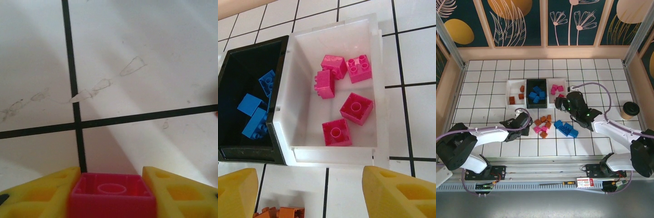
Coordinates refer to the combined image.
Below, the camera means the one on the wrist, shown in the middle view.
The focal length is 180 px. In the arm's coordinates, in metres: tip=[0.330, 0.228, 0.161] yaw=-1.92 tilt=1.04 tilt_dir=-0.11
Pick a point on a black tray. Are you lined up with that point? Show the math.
Black tray: at (234, 68)
Spot straight below the gripper: (356, 197)
Error right in the picture ≈ -0.162 m
Error up in the picture ≈ 0.202 m
Picture right, in the arm's axes = (cos(yaw), sin(yaw)) = (cos(-1.92), sin(-1.92)) = (-0.342, -0.940)
Picture up, in the arm's axes = (-sin(yaw), cos(yaw)) = (0.940, -0.342)
Move = error right × picture right + error up × picture up = -0.162 × (-0.342, -0.940) + 0.202 × (0.940, -0.342) = (0.245, 0.083) m
Target = tip + move = (0.330, 0.228) + (0.245, 0.083) = (0.575, 0.311) m
Length of the move = √(0.245² + 0.083²) = 0.259 m
Lined up (within 0.02 m)? 0.259 ≥ 0.02, so no
